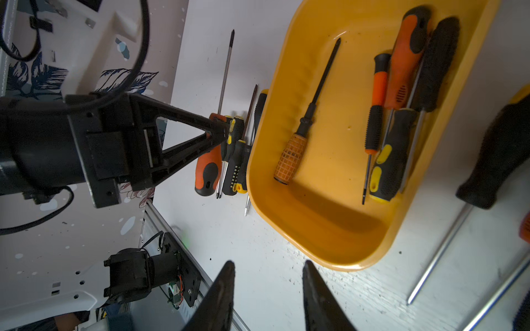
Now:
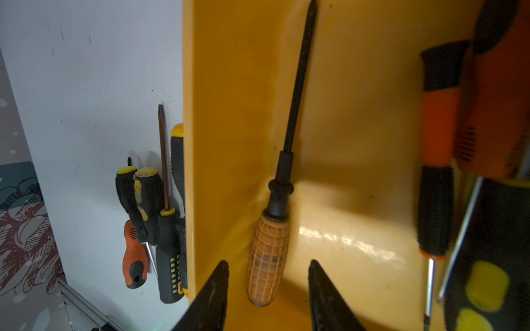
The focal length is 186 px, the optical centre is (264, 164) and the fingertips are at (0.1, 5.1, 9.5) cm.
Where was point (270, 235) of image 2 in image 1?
[295, 141]
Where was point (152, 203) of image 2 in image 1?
[236, 135]
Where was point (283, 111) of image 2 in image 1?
[315, 84]
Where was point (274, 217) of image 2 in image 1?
[299, 134]
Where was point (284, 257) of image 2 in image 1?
[300, 158]
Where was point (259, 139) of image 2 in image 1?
[300, 97]
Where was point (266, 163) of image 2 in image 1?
[301, 112]
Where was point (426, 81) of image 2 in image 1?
[375, 69]
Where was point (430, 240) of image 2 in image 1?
[368, 142]
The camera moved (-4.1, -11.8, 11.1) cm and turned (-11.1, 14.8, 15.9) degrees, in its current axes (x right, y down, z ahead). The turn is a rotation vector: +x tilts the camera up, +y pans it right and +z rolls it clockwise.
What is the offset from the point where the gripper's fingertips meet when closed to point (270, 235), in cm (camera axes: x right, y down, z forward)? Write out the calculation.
Match in image 1: (295, 141)
Lens distortion: small
Without the rotation = (295, 141) rotated by (11.1, -14.8, -15.9) degrees = (234, 102)
Parallax in y = 102 − 235 = -133 px
Pixels from centre = 102 − 164 = -62 px
Depth = (focal length × move down − pixels from centre × move ahead) / parallax = (186 × (-11.8) − (-62) × 11.1) / (-133) = (-2194.8 − (-688.2)) / (-133) = -1506.6 / (-133) = 11.3 cm
Right of the camera ≈ 0.4 cm
Down from the camera ≈ 4.0 cm
From the fingertips = (right, down, depth) − fingertips = (0.4, 4.0, 11.3) − (0.1, 5.1, 9.5) = (0.3, -1.1, 1.8) cm
Between the fingers? no
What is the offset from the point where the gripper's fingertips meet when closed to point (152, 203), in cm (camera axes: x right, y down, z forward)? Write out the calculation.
Match in image 1: (236, 135)
Lens distortion: small
Without the rotation = (236, 135) rotated by (11.1, -14.8, -15.9) degrees = (168, 110)
Parallax in y = 110 − 203 = -93 px
Pixels from centre = 110 − 164 = -54 px
Depth = (focal length × move down − pixels from centre × move ahead) / parallax = (186 × (-11.8) − (-54) × 11.1) / (-93) = (-2194.8 − (-599.4)) / (-93) = -1595.4 / (-93) = 17.2 cm
Right of the camera ≈ -10.5 cm
Down from the camera ≈ 3.4 cm
From the fingertips = (right, down, depth) − fingertips = (-10.5, 3.4, 17.2) − (0.1, 5.1, 9.5) = (-10.6, -1.7, 7.7) cm
Between the fingers? no
